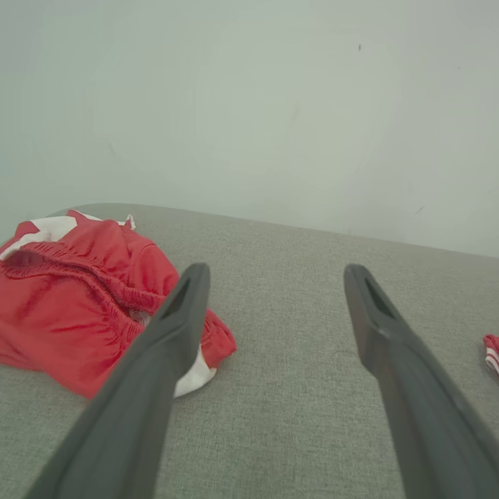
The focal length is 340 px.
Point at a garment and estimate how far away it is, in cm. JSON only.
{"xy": [53, 305], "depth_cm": 24.7}
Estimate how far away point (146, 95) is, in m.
0.570
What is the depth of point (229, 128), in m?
0.588
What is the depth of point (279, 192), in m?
0.638
